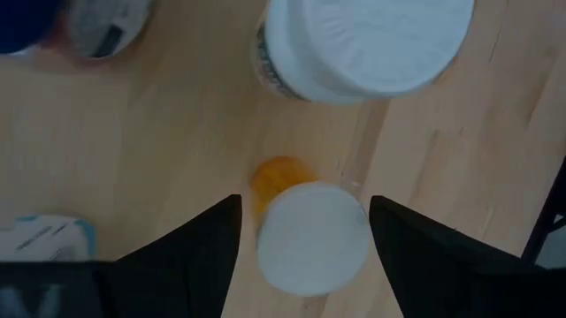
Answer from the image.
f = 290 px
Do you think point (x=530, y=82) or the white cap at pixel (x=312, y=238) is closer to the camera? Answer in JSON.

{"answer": "white cap at pixel (x=312, y=238)"}

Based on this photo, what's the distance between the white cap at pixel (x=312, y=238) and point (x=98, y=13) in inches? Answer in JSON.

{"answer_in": 4.0}

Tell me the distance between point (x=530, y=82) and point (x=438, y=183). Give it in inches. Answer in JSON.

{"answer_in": 4.6}

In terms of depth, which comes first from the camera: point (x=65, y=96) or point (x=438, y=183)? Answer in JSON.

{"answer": "point (x=65, y=96)"}

